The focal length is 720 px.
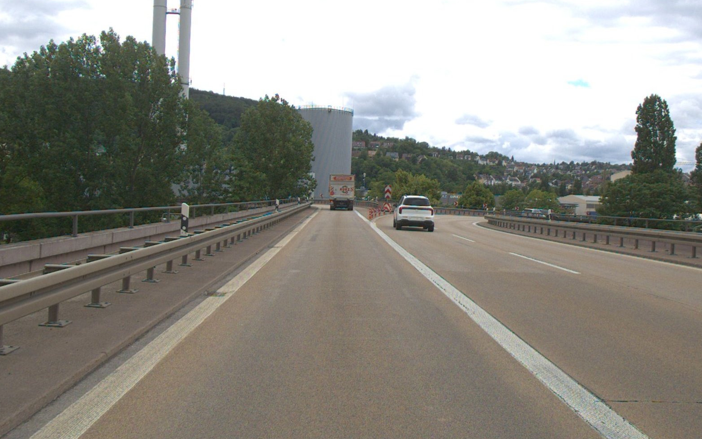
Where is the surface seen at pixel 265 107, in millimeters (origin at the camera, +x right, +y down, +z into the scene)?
(-9372, -11679, 79157)

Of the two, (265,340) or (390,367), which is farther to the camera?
(265,340)

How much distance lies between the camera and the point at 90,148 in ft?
248

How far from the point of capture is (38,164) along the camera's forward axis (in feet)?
244

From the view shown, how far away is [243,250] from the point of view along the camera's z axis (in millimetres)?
19453

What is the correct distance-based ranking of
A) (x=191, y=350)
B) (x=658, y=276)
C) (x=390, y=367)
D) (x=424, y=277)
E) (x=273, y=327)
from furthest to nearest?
(x=658, y=276) > (x=424, y=277) > (x=273, y=327) > (x=191, y=350) > (x=390, y=367)

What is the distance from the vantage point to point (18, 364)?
20.0 feet

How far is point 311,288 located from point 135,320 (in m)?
4.46

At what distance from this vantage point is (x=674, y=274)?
15995mm

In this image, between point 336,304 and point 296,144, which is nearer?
point 336,304

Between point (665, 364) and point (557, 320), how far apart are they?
7.99ft

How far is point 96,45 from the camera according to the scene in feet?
243

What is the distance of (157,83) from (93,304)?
71.0m

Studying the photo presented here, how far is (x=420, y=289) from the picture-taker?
490 inches

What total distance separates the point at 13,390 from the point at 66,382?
1.33 ft

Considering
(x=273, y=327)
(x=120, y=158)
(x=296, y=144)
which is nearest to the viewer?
(x=273, y=327)

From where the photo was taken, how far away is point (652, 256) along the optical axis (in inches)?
851

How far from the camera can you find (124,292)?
10333 millimetres

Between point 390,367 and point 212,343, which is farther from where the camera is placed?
point 212,343

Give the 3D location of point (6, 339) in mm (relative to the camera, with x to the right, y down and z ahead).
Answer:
(-3086, 1020, 6537)

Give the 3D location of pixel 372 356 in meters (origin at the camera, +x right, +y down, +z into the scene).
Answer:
(0.21, 1.27, 7.07)

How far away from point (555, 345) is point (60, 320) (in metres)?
5.31

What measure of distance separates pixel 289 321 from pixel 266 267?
6.82 m
